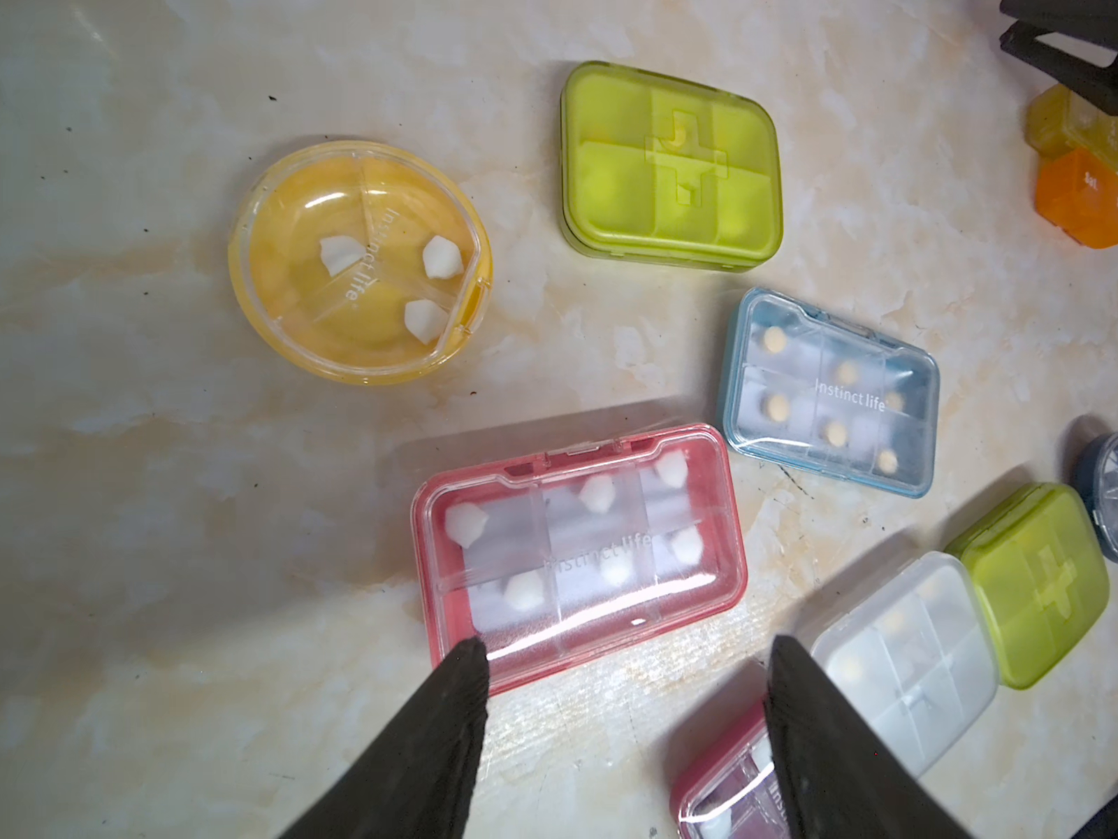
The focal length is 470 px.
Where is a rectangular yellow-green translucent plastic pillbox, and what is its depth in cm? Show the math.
Position in the image: (669, 149)
Endpoints: (661, 262), (681, 80)
Span in pixels = √((681 − 661)² + (262 − 80)²) = 183 px
True span ≈ 7.3 cm
Distance from the camera = focal length × true span / span in pixels = 470 × 7.3 / 183 = 18.7 cm
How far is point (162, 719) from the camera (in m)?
0.13
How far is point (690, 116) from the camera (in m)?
0.20
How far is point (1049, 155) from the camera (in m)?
0.31
